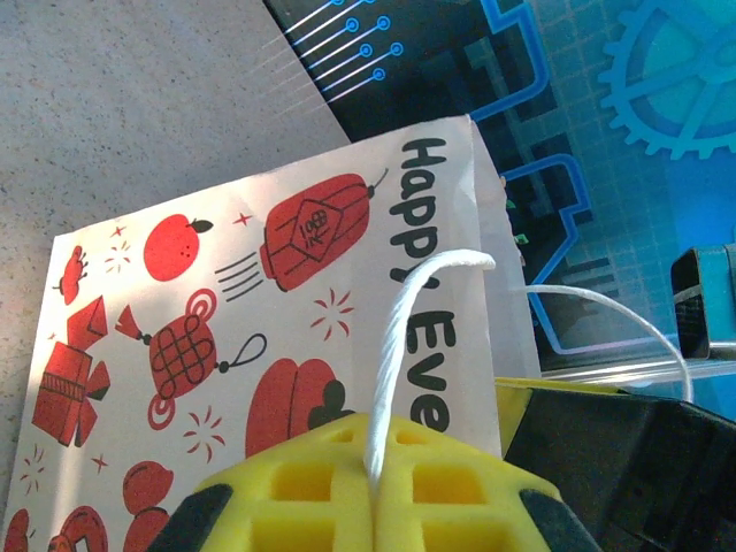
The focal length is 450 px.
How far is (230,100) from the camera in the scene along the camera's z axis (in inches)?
19.04

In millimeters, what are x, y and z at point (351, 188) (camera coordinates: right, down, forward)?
(-6, -31, 160)

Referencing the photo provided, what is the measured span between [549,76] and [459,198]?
56.8 centimetres

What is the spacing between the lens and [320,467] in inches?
2.77

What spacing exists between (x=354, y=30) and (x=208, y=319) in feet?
1.821

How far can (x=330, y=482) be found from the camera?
0.229ft

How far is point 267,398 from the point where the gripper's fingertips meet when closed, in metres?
0.072

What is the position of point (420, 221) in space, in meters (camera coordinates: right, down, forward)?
(0.016, -0.017, 0.141)

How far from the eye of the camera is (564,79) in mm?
600

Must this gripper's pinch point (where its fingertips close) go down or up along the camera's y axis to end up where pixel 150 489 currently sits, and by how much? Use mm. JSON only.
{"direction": "down", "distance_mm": 51}

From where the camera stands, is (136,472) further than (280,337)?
Yes

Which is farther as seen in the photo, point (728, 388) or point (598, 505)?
point (728, 388)

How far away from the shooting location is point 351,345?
143mm

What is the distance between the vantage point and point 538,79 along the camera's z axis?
0.607 m

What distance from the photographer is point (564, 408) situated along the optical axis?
143 mm

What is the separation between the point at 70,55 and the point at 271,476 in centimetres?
39.6

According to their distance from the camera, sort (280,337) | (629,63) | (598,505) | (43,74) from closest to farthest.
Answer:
(598,505)
(280,337)
(43,74)
(629,63)

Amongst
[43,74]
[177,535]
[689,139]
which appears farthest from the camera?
[689,139]

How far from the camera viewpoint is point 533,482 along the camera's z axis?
0.210ft

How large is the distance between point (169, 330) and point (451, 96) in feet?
1.881

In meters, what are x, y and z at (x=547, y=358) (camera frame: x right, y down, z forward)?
(0.407, 0.187, 1.009)

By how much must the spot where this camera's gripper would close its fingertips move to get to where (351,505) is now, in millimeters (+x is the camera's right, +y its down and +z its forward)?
(-3, -4, -34)

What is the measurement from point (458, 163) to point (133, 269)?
16.6 centimetres

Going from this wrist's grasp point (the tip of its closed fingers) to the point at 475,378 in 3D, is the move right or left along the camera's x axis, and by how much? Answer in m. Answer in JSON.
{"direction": "right", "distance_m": 0.027}

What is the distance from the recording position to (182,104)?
42.2cm

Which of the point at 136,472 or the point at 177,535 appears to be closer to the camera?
the point at 177,535

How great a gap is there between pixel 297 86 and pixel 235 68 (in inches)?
4.69
